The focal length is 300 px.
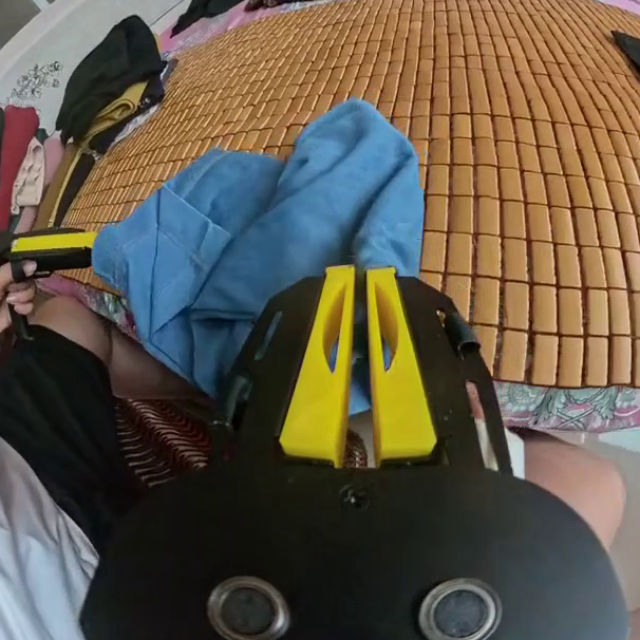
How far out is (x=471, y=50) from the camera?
0.879 feet

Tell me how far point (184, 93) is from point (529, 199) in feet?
2.336

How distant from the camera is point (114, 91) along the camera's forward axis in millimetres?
427

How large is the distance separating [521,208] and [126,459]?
478 millimetres

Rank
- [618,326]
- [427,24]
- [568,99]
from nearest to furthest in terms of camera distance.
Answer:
[618,326], [568,99], [427,24]

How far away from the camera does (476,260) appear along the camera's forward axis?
0.217m

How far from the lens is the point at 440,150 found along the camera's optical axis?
0.252 m

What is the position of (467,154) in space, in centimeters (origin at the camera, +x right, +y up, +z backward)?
(14.5, 16.1, -23.9)

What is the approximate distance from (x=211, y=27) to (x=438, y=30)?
2.946 feet

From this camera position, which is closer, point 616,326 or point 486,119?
point 616,326

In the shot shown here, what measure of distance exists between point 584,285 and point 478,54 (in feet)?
1.171

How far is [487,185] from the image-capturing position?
225mm

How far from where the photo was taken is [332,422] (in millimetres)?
68

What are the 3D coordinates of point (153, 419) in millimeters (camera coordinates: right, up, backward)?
(-236, -147, -384)

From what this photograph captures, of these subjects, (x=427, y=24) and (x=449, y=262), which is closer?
(x=449, y=262)

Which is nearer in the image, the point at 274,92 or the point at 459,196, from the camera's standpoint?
the point at 459,196

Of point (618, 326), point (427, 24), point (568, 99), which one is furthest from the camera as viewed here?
point (427, 24)

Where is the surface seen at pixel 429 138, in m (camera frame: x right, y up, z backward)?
(0.114, 0.190, -0.260)

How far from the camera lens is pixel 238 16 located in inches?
25.01

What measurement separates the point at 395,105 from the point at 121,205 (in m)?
0.479

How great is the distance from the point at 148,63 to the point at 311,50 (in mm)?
394

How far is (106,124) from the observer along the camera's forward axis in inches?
19.71

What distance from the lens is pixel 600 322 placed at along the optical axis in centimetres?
16.7
